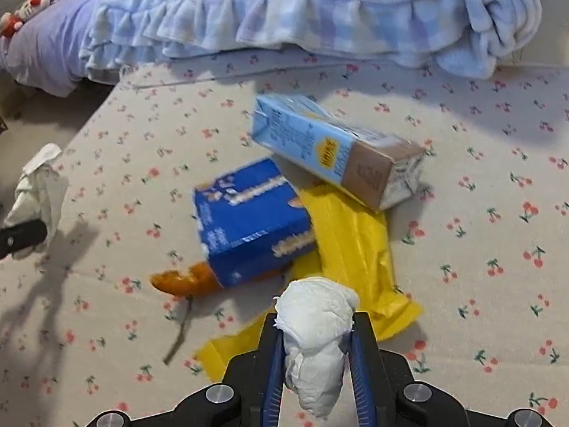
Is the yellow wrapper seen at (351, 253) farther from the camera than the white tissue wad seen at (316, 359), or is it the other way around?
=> The yellow wrapper.
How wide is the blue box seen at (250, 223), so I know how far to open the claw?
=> 5.7 centimeters.
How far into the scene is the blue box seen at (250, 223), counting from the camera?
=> 18.9 centimeters.
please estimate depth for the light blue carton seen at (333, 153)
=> 21.9 centimeters.
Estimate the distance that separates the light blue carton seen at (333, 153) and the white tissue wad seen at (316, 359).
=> 14.5 centimeters.
